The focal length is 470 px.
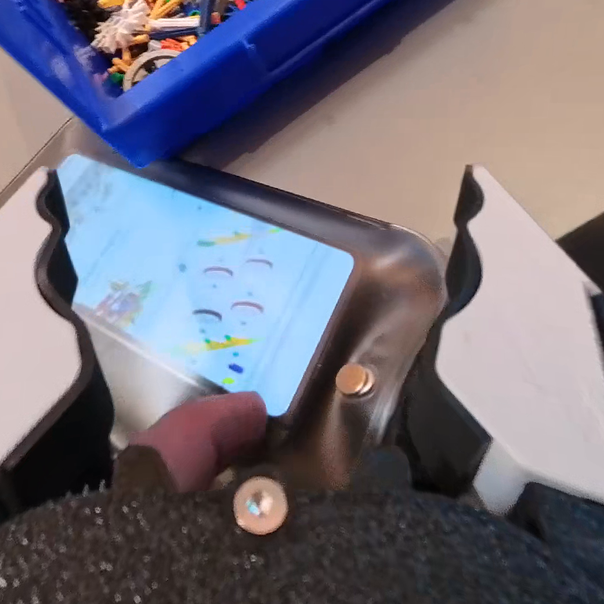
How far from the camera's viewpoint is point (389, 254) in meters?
0.16

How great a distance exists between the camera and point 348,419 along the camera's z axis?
0.14 m

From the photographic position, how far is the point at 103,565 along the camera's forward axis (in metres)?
0.05

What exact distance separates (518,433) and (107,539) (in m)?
0.05

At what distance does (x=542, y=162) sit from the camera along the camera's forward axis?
0.17m

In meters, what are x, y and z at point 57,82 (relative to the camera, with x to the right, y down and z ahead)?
(-0.082, -0.073, 0.140)

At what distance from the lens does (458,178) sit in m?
0.18

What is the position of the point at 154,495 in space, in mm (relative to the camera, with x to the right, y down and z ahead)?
(-17, 21, 58)

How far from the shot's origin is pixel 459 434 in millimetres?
73

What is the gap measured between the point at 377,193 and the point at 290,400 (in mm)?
87

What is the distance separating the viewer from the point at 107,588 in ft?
0.17

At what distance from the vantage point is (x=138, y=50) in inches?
8.93

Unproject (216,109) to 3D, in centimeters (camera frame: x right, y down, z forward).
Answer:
(-3.5, -8.0, 17.9)

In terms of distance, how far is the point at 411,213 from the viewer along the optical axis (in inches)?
7.06

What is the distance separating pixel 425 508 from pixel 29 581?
4.1 cm
